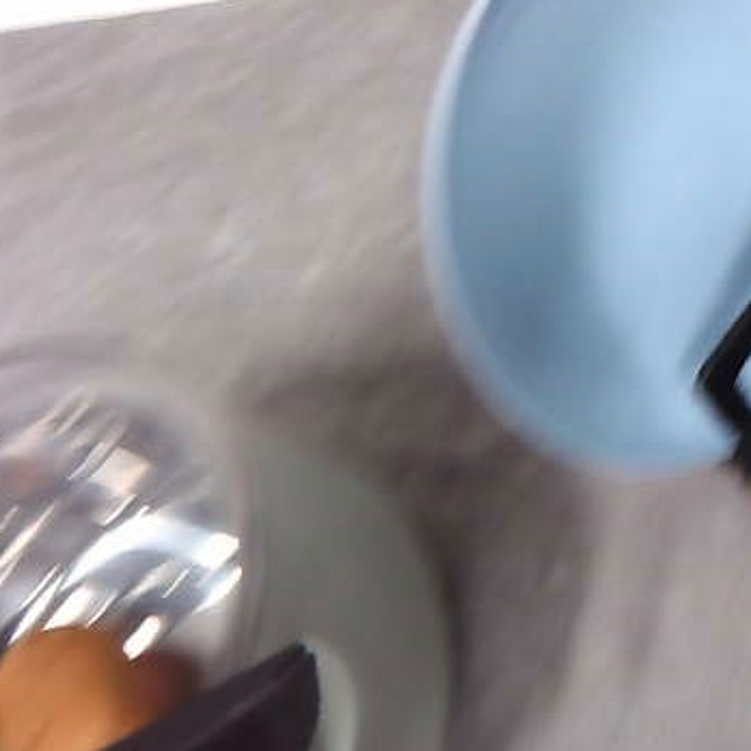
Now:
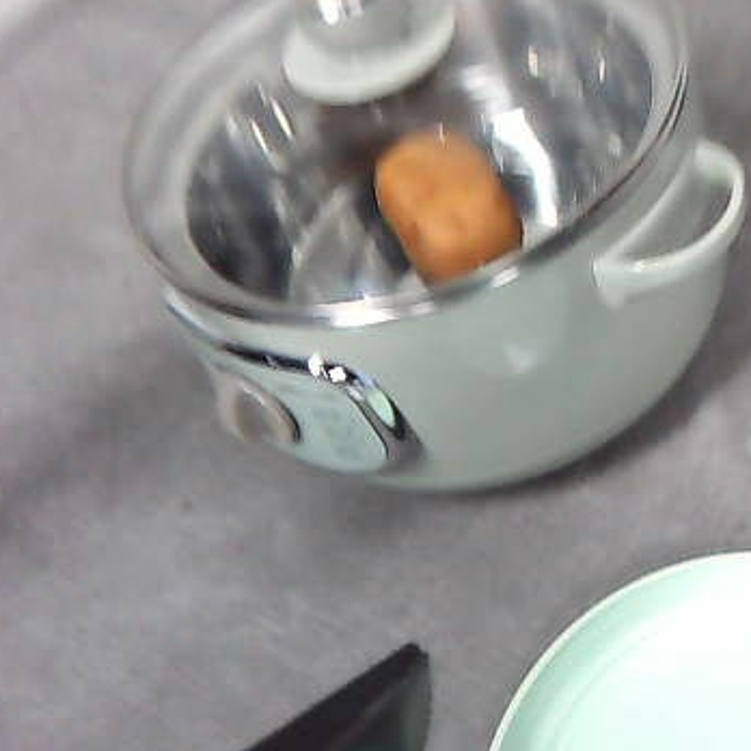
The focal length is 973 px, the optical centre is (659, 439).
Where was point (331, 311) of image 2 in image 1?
out of view
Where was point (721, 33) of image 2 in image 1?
[412, 257]
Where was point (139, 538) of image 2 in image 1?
out of view
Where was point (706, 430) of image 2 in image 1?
out of view
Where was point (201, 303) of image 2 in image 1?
out of view
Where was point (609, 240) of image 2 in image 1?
out of view
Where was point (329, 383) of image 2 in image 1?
out of view
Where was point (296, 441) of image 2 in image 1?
out of view
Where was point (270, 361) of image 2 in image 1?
out of view
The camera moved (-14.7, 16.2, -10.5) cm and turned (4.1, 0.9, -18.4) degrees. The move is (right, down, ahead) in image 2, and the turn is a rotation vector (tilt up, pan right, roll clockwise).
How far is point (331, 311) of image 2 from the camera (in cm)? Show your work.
In image 1: out of view, so can't triangulate
Estimated depth: about 35.4 cm
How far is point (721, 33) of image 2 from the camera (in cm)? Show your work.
In image 1: (412, 257)
Lens distortion: small
Without the rotation = (412, 257) rotated by (-4.1, -0.9, 18.4) degrees = (458, 256)
Parallax in x = 458 - 721 = -263 px
Pixels from centre = 458 - 659 = -201 px
Depth = (focal length * move right - pixels from centre * move ahead) / parallax = (973 * (-14.7) - (-201) * (-10.5)) / (-263) = (-14303.1 - 2110.5) / (-263) = -16413.6 / (-263) = 62.4 cm
